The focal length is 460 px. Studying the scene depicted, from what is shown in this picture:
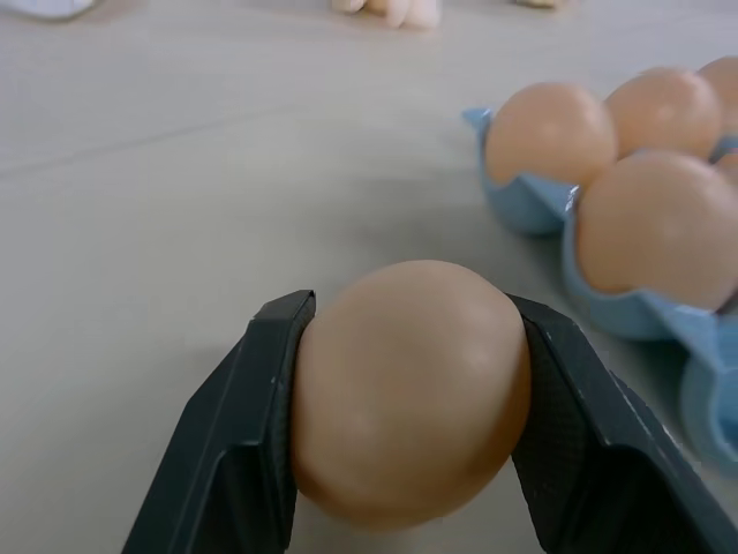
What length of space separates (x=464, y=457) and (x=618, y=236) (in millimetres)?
78

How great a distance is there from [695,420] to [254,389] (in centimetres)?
10.1

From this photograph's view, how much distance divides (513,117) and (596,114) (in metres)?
0.024

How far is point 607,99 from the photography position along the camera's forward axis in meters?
0.160

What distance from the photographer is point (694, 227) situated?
0.105 meters

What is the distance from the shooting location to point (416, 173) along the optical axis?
18.0 cm

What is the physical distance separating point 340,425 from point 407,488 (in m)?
0.013

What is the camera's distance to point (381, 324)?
72 millimetres

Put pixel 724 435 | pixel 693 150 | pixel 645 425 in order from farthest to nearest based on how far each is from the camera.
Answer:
pixel 693 150 → pixel 724 435 → pixel 645 425

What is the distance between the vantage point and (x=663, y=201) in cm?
10.8

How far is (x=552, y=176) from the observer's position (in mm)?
134

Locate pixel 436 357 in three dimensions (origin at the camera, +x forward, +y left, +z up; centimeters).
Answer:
(6.9, -1.0, -1.2)

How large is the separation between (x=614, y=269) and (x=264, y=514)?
102 millimetres

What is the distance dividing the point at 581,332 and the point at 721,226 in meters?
0.059

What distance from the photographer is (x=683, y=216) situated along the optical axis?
0.348 feet

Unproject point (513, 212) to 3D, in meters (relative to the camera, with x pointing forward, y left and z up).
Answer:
(0.148, -0.047, 0.021)

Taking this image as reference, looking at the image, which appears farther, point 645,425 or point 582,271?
point 582,271

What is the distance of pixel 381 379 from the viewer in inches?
2.67

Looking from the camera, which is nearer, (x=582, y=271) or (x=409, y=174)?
(x=582, y=271)

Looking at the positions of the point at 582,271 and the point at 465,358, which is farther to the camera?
the point at 582,271

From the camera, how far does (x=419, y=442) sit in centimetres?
6.6

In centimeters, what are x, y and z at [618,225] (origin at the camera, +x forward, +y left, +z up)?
(11.5, -6.4, 1.4)

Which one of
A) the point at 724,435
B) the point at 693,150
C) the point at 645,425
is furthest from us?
the point at 693,150
